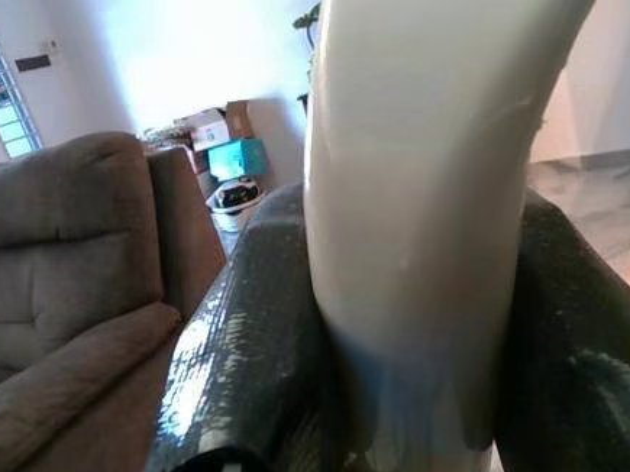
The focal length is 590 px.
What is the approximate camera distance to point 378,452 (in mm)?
68

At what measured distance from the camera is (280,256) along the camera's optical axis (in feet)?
0.207

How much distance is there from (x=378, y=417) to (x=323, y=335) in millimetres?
13

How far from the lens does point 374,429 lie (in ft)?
0.219

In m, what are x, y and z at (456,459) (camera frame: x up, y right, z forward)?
(-0.026, 0.017, 0.069)

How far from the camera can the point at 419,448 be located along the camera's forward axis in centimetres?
6.7

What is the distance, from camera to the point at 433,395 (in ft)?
0.208

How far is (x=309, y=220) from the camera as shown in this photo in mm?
61

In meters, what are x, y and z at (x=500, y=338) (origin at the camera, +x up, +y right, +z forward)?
(-0.011, 0.020, 0.062)

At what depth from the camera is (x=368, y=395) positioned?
0.210ft

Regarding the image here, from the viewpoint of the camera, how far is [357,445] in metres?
0.068
